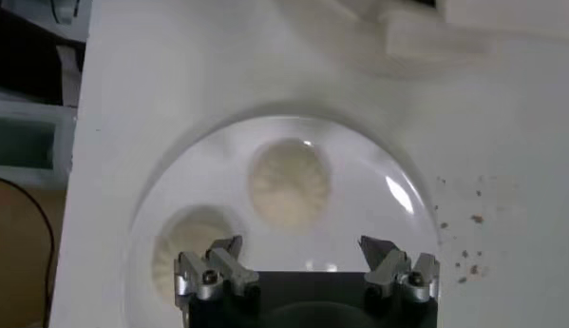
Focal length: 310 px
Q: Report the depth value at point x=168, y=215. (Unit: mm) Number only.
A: 311
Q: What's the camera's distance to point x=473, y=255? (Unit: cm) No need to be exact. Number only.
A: 35
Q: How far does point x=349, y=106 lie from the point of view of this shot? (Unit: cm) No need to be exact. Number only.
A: 35
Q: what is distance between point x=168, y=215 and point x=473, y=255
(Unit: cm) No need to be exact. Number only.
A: 34
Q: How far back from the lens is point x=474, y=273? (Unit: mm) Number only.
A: 347
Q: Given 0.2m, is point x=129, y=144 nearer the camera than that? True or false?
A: False.
